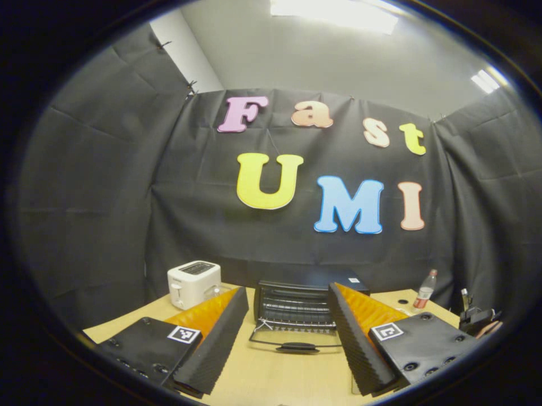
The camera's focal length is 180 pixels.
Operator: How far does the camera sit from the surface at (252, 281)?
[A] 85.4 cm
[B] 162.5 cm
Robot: A
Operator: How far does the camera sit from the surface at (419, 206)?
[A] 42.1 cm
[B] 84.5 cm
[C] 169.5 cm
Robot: B
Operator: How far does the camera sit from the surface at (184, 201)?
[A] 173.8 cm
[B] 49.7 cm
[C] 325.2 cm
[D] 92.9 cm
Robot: D
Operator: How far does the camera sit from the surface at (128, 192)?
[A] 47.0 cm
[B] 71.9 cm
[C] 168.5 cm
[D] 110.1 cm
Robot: B
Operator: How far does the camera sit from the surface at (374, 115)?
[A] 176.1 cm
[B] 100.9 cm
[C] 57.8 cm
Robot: B
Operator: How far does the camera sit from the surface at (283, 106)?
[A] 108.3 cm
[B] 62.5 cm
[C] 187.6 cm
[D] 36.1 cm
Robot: A
